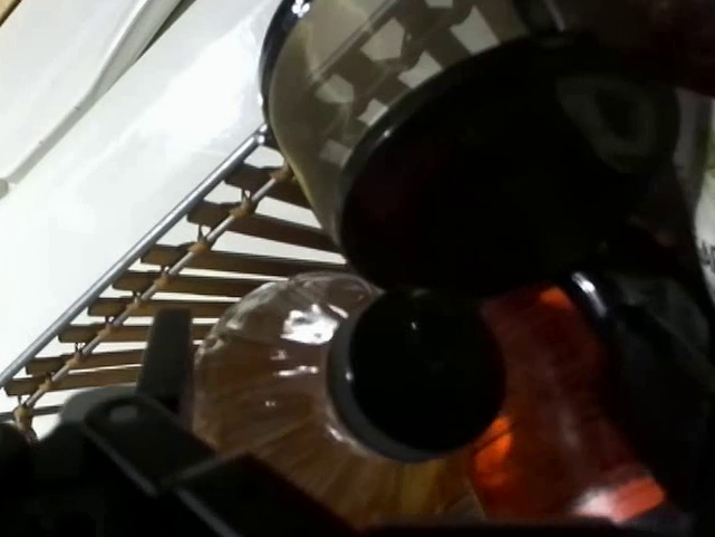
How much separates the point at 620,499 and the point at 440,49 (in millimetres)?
101

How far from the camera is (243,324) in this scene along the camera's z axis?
0.607 ft

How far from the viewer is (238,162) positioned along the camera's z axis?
22.4 centimetres

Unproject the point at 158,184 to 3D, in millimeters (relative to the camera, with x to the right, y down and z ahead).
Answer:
(-89, -38, 359)

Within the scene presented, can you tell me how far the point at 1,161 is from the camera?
16.81 inches

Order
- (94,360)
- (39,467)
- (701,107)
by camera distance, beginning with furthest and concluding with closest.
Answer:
1. (94,360)
2. (701,107)
3. (39,467)

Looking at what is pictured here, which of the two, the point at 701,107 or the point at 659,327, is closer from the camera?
the point at 659,327

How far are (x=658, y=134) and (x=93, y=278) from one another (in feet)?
0.917

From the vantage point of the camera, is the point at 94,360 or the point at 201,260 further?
the point at 94,360

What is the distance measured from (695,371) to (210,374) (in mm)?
94

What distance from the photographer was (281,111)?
19.4 centimetres

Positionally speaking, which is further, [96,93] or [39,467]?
[96,93]

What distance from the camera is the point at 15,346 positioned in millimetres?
409

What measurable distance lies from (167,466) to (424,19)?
10.8 cm

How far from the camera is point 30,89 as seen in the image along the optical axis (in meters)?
0.428

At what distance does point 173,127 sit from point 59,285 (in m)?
0.103

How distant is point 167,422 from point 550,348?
0.109 m

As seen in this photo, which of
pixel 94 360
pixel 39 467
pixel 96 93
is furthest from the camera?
pixel 96 93

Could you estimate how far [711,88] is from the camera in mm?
172

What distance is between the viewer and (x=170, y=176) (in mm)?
356

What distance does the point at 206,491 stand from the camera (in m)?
0.092

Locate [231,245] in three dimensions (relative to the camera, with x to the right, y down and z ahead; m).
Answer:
(-0.040, -0.008, 0.259)

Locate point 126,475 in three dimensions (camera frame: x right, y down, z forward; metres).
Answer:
(-0.030, 0.027, 0.104)
